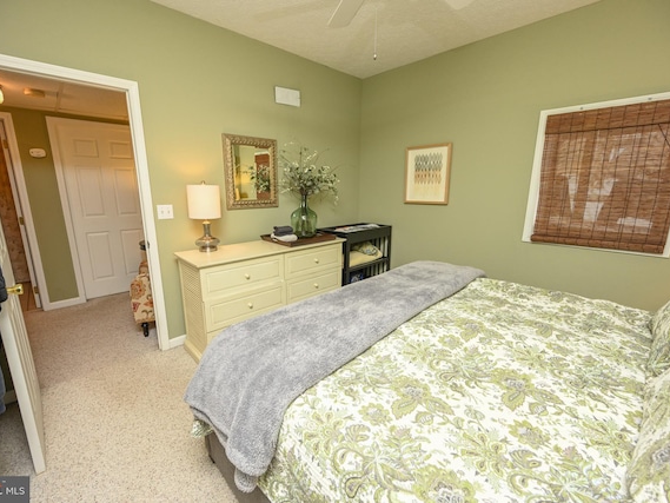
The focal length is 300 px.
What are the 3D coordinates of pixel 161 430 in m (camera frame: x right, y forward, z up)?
(-1.01, 1.70, -1.04)

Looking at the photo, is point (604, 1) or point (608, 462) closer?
point (608, 462)

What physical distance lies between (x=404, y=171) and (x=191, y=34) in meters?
2.34

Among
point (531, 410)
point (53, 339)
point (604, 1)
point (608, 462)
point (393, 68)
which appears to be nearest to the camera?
point (608, 462)

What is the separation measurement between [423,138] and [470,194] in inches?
31.3

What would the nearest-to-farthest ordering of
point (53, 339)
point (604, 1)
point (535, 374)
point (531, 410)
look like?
point (531, 410), point (535, 374), point (604, 1), point (53, 339)

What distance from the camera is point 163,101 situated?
224cm

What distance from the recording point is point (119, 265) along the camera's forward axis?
3.83m

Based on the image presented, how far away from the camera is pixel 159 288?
95.2 inches

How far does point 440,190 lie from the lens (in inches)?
123

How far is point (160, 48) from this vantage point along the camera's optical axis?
218 centimetres

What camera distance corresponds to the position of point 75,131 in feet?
11.0

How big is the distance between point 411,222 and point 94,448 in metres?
3.19

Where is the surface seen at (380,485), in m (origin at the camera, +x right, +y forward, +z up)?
(0.11, 0.73, -0.57)

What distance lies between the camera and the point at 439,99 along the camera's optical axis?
3023 mm

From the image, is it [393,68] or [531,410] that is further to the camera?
[393,68]

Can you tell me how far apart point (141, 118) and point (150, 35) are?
23.1 inches

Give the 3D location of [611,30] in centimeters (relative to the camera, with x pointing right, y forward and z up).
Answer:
(194, 217, 155)

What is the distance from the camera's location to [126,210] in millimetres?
3821

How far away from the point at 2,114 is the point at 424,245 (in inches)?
181

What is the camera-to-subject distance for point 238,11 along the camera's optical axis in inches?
87.5

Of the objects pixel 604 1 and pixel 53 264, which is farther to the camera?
pixel 53 264

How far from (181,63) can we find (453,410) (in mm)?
2851
